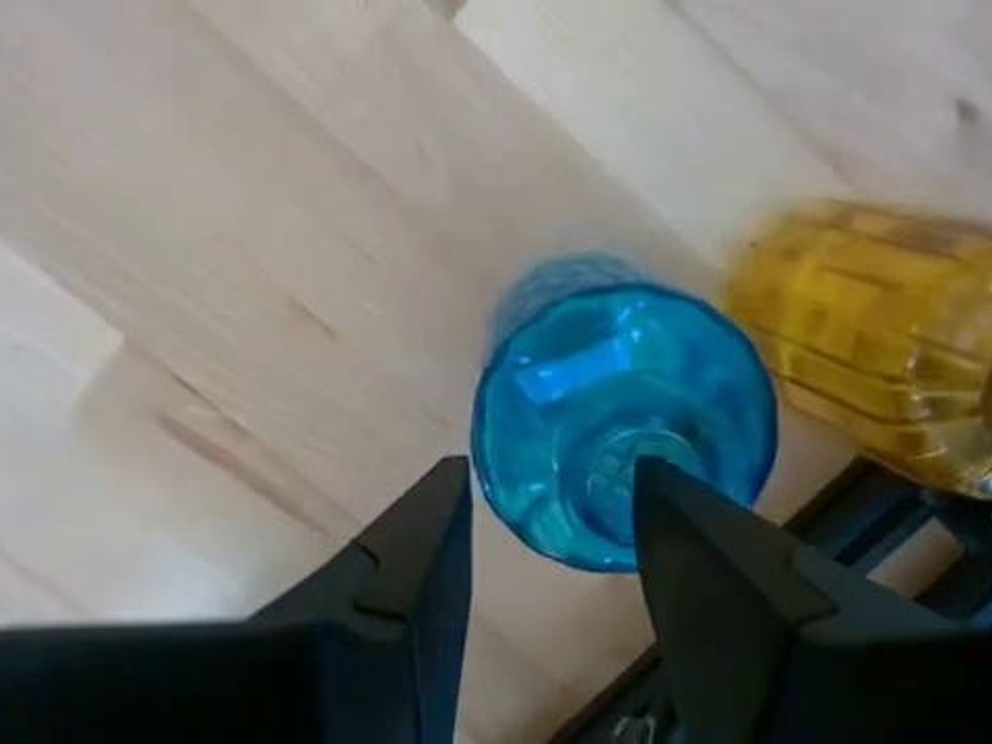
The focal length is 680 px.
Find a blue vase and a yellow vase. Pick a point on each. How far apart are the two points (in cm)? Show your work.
Blue vase: at (623, 381), depth ≈ 11.6 cm
Yellow vase: at (949, 337), depth ≈ 12.5 cm
Gap across the image ≈ 6.3 cm
Depth gap = 12.5 - 11.6 = 0.9 cm
Total distance = √(gap across the image² + depth gap²) = √(6.3² + 0.9²) = 6.4 cm
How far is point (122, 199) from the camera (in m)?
0.213
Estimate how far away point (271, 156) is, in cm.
20.7
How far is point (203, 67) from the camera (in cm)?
20.2
